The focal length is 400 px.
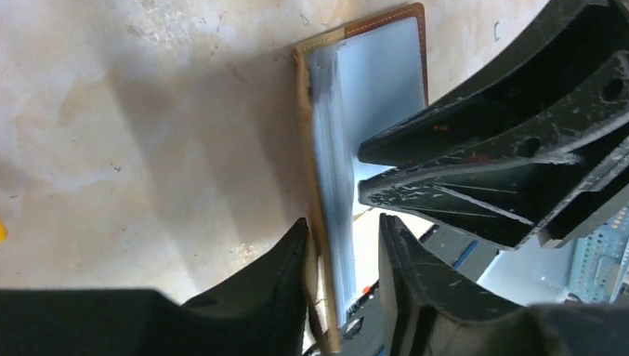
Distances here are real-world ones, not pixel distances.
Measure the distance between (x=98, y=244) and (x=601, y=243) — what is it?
0.838 metres

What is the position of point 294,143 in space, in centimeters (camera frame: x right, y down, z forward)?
(-0.8, -1.6, 18.6)

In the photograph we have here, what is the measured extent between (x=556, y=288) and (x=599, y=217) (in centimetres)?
70.1

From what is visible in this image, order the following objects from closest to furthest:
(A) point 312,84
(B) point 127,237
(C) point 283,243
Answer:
(C) point 283,243, (B) point 127,237, (A) point 312,84

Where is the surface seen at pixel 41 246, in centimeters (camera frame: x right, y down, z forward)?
(-8.2, 2.1, 12.8)

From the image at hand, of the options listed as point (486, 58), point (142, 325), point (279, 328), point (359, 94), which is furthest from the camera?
point (486, 58)

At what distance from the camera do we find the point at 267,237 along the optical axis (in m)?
0.191

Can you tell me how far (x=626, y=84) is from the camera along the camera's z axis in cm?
11.5

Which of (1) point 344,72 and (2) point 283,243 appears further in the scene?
(1) point 344,72

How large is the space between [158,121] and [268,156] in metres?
0.050

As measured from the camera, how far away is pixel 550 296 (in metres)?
0.724

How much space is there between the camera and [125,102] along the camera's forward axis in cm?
13.2

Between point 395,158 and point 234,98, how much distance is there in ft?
0.302

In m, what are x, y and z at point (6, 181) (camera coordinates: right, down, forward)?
(-0.085, 0.001, 0.118)

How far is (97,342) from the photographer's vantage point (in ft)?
0.109

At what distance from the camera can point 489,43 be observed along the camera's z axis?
0.286 metres

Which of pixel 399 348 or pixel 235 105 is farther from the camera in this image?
pixel 235 105

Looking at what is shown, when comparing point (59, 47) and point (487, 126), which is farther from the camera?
point (487, 126)

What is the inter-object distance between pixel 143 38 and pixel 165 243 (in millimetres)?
73

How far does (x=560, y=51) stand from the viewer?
156 mm

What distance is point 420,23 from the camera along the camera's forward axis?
0.728 ft

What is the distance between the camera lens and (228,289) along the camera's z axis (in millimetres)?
82
